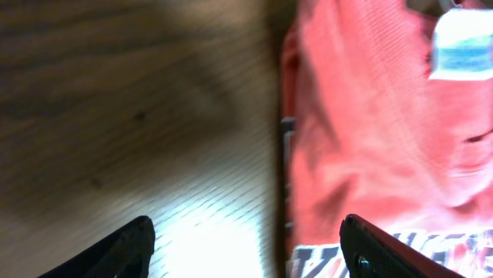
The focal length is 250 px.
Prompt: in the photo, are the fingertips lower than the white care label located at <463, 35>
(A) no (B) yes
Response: (B)

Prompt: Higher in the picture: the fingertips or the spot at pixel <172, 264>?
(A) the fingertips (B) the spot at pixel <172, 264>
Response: (A)

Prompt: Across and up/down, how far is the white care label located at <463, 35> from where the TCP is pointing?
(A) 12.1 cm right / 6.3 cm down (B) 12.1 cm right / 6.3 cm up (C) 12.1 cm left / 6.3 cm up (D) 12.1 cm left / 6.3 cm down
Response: (B)

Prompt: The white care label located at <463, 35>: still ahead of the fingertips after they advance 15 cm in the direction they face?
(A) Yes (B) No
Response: (B)

